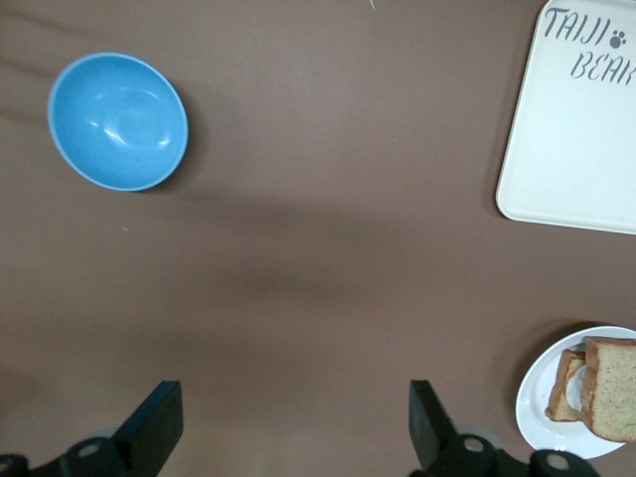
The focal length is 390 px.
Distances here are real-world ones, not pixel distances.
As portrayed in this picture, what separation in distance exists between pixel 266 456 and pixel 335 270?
0.308 m

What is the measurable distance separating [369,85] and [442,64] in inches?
3.54

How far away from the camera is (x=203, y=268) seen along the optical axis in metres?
0.490

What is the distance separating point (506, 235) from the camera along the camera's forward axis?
0.508 metres

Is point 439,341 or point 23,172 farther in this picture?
point 439,341

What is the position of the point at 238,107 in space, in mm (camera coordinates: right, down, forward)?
(-95, -156, 443)

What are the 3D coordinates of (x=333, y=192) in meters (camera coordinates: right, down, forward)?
(0.015, -0.063, 0.477)

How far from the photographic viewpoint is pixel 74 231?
1.530 feet

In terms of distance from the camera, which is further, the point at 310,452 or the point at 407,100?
the point at 310,452

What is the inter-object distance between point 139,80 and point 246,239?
0.210 metres

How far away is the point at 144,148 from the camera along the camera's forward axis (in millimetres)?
435

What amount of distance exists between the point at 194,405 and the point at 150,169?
332 millimetres

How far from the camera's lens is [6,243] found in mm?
464

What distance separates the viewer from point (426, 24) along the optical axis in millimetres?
435

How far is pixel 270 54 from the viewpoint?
43.1cm

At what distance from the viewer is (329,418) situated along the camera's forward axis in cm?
56.2

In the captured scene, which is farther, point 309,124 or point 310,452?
point 310,452

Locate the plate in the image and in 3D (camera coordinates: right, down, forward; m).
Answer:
(541,407), at (0.334, 0.251, 0.579)
